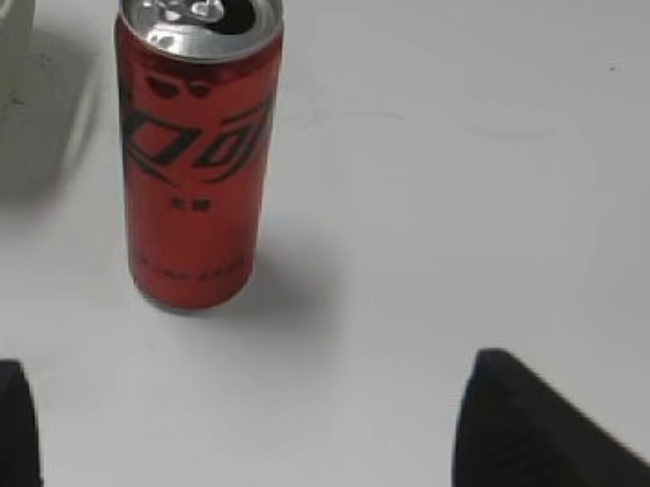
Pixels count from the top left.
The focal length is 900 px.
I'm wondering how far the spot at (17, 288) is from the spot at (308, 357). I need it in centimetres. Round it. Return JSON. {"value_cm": 13}
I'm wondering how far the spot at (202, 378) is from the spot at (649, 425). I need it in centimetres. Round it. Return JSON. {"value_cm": 18}
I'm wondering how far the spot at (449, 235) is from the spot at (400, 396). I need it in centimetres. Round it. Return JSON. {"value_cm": 9}
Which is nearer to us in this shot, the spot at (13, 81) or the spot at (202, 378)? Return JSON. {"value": "spot at (202, 378)"}
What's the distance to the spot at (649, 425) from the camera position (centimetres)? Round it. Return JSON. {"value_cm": 38}
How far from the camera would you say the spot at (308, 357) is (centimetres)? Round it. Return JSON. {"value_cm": 38}
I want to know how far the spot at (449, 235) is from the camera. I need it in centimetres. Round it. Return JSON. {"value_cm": 43}
